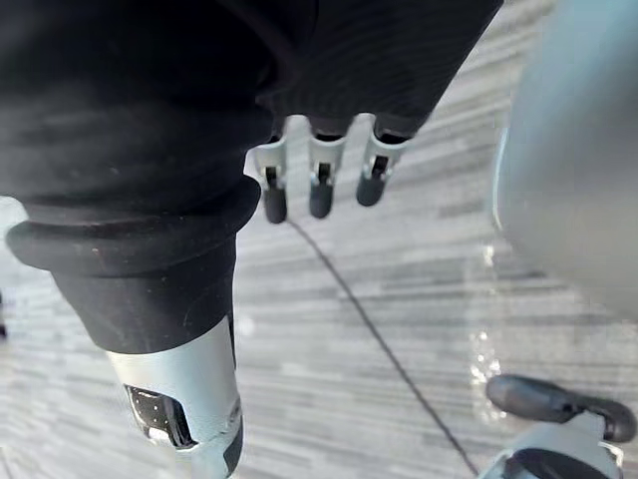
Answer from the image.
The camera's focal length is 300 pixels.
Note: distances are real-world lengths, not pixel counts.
* **the point at (138,265) ↔ the point at (462,365) distance:** 0.612 m
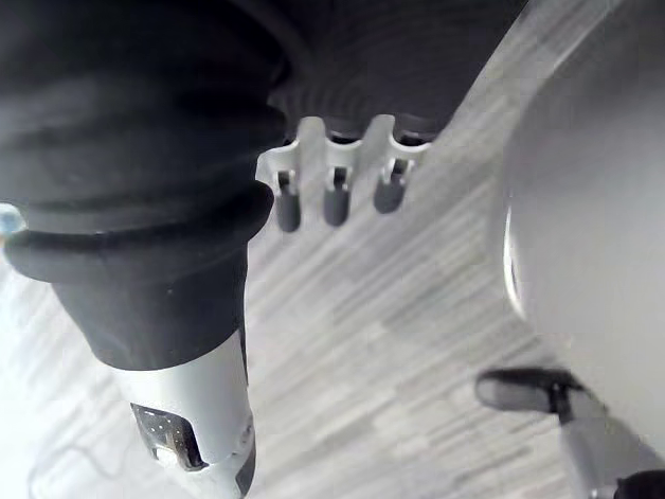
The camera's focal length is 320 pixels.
* **the point at (210,435) ↔ the point at (106,410) distance:** 1.257 m
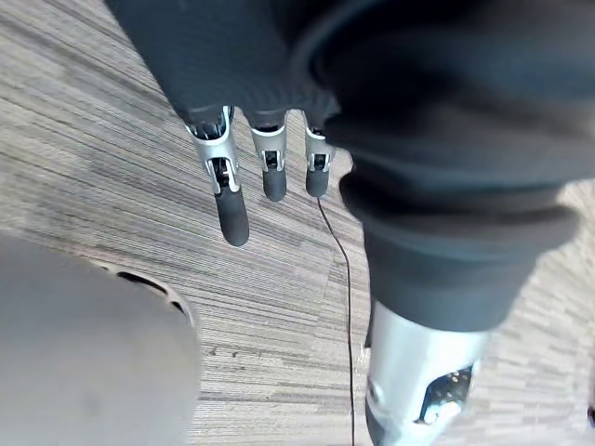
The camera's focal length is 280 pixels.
* **the point at (286,404) ↔ the point at (378,415) distance:** 0.691 m
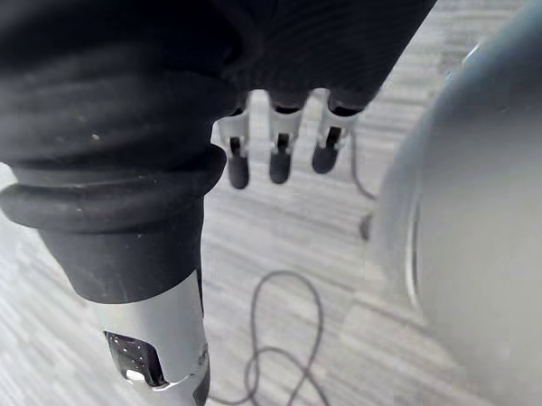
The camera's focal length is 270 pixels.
* **the point at (30,305) ↔ the point at (348,51) distance:** 1.599 m
